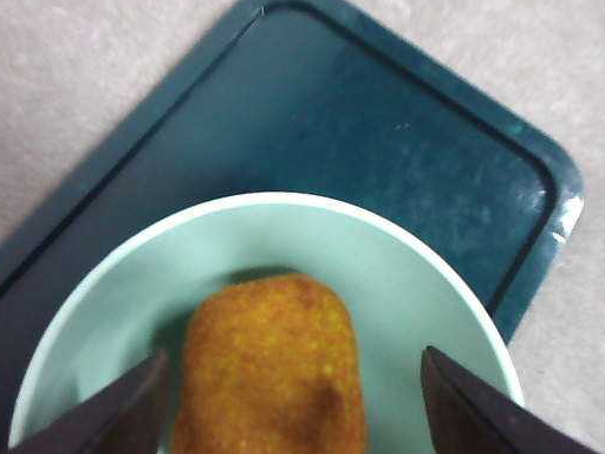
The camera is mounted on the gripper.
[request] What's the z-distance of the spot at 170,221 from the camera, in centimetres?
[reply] Roughly 14.1 cm.
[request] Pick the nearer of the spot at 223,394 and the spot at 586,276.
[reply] The spot at 223,394 is closer.
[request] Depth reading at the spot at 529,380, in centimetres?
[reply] Around 19.9 cm.
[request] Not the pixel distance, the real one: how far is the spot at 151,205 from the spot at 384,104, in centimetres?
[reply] Roughly 10.4 cm.
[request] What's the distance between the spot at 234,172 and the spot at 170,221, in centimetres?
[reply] My estimate is 7.1 cm.
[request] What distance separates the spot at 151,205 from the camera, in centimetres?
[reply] I'd say 20.0 cm.
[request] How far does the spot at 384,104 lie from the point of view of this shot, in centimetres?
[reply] The spot at 384,104 sits about 22.7 cm away.
